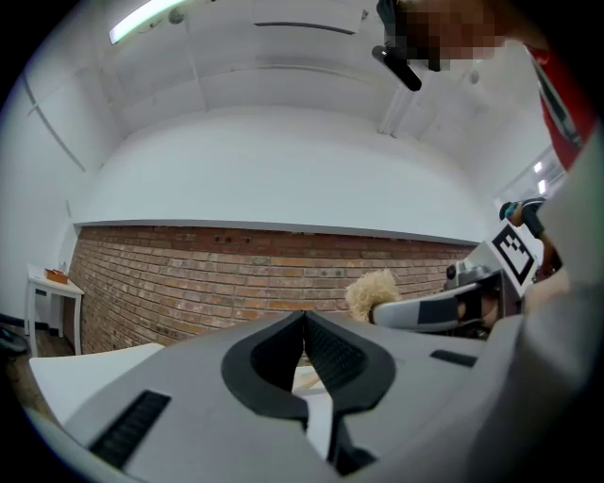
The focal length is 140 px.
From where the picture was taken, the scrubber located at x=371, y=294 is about 4.8in away.
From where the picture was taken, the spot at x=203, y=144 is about 37.5in away.
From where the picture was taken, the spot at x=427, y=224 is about 34.2in away.
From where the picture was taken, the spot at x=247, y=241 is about 32.1in away.
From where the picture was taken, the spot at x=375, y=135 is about 51.7in away.
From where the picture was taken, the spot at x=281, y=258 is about 31.5in away.
